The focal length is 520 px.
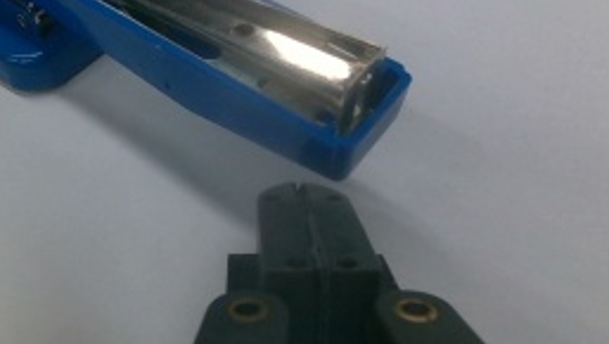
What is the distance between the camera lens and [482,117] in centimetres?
14.4

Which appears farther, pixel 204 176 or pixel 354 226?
pixel 204 176

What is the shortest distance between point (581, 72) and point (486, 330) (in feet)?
0.289

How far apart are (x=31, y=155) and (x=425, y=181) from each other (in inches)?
3.83

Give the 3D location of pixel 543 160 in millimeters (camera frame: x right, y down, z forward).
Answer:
(60, -3, 138)

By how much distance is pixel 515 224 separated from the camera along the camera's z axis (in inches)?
4.95

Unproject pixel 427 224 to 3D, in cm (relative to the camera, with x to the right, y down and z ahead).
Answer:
(2.8, 1.2, 12.3)

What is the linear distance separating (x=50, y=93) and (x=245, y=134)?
0.064 m

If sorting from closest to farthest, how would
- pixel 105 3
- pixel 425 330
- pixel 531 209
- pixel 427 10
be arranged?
pixel 425 330
pixel 105 3
pixel 531 209
pixel 427 10

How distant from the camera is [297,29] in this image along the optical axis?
98mm

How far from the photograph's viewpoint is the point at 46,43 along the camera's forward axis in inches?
5.01

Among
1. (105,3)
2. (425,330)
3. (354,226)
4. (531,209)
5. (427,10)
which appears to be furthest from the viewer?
(427,10)

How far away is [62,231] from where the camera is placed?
111 millimetres

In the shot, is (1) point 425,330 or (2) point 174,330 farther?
(2) point 174,330

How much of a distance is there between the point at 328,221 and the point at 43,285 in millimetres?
64

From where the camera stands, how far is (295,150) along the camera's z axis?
9.7 cm

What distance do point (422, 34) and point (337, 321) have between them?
0.362 feet

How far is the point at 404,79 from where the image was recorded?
9.9cm

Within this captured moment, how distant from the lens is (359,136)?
3.61 inches

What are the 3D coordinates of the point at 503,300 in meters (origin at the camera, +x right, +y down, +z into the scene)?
(0.042, 0.028, 0.114)

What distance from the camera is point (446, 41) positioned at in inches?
6.28

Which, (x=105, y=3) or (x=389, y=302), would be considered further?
(x=105, y=3)

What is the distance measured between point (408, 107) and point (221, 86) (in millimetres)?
63
